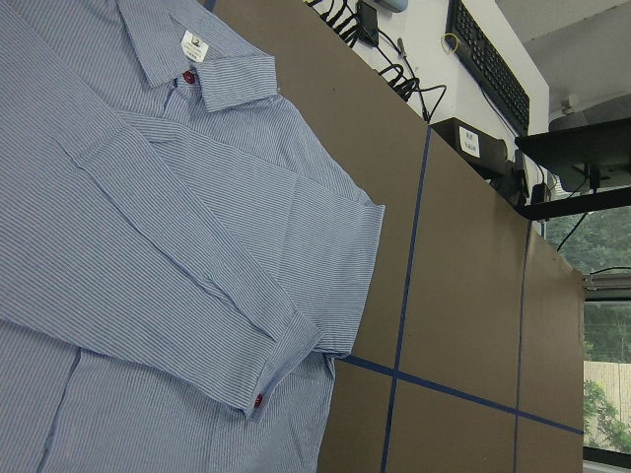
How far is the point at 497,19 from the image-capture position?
1302 millimetres

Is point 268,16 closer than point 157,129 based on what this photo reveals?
No

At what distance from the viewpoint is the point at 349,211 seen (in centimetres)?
58.2

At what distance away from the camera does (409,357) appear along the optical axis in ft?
2.12

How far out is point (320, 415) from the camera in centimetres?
51.0

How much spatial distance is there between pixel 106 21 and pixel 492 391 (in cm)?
79.3

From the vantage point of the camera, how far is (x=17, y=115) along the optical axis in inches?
13.04

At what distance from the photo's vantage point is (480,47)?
1.15 metres

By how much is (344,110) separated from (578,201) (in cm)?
73.3

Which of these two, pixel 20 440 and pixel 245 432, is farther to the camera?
pixel 245 432

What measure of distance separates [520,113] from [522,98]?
0.06 m

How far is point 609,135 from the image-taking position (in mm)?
876

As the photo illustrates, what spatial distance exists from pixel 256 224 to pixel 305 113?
163mm

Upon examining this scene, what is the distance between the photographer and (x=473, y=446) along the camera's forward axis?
0.74 meters

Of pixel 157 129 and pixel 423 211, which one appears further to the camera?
pixel 423 211

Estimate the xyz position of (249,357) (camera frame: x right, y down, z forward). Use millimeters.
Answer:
(-63, 113, 438)

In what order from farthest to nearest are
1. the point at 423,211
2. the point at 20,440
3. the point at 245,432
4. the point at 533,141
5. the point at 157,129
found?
1. the point at 533,141
2. the point at 423,211
3. the point at 245,432
4. the point at 157,129
5. the point at 20,440

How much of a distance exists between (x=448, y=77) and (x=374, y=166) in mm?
532

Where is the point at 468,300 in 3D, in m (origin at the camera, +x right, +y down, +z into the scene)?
(0.263, 0.105, 0.790)

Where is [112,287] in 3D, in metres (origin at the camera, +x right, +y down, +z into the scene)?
(-0.161, 0.038, 0.363)

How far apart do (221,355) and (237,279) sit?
0.07 meters

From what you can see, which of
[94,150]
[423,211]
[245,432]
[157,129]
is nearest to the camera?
[94,150]

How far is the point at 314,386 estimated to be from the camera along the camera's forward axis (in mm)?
510
